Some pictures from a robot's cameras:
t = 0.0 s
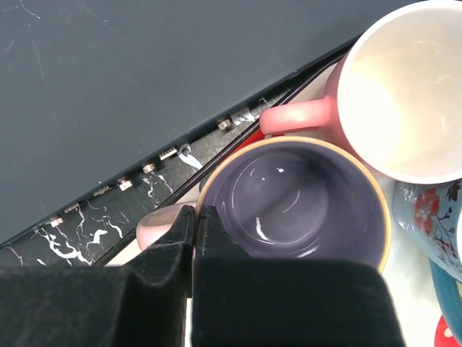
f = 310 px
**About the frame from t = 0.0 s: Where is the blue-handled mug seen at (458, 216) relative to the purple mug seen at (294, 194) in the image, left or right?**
right

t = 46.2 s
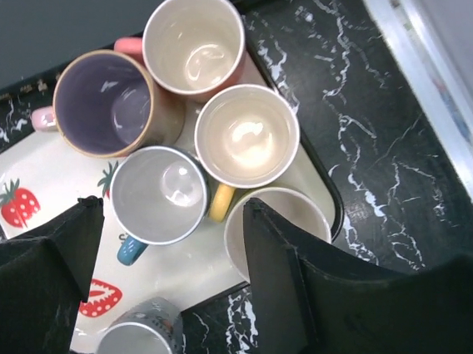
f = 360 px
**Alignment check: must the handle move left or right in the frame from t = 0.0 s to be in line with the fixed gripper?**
left

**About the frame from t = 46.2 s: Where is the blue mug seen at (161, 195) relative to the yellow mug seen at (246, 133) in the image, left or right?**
left

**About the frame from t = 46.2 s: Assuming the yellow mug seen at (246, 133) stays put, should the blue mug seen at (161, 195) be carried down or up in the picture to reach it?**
up

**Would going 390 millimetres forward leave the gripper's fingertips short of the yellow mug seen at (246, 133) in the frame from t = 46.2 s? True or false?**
false

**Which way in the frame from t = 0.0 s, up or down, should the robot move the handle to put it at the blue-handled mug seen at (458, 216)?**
down

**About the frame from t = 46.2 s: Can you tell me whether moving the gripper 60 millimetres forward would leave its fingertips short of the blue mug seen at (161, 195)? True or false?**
true

